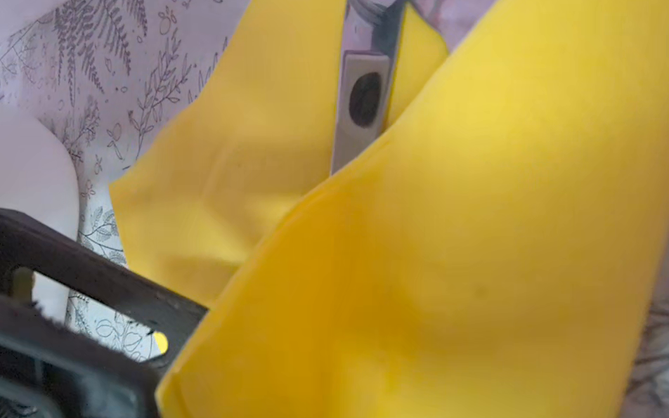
**Question:** Give me the depth of point [299, 31]. (Unit: meters) Use a full sentence.
**Answer:** Relative to the camera, point [299, 31] sits at a depth of 0.135 m.

**Question:** Is point [648, 279] at less than 0.05 m from the camera?
**Answer:** No

**Question:** Need depth of point [511, 66] from the camera. (Unit: meters) Use a full sentence.
**Answer:** From the viewpoint of this photo, point [511, 66] is 0.089 m away.

